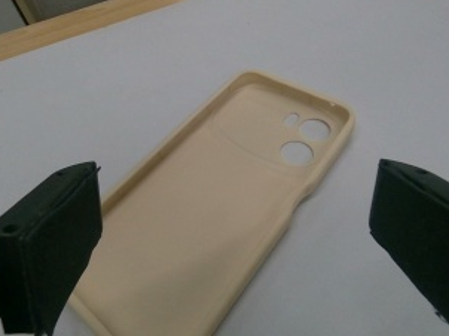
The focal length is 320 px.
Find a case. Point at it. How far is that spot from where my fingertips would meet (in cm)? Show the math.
Where the fingertips would meet: at (230, 179), depth ≈ 11.4 cm
Case: at (222, 202), depth ≈ 16.8 cm
Ahead = object depth − fingertip depth = 16.8 − 11.4 = 5.4 cm
Right of the fingertips ≈ 0.0 cm
Down from the fingertips ≈ 1.6 cm
Total distance = √(ahead² + right² + down²) = √(5.4² + 0.0² + 1.6²) = 5.6 cm
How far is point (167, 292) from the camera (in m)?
0.143
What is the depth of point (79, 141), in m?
0.205
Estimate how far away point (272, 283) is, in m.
0.141
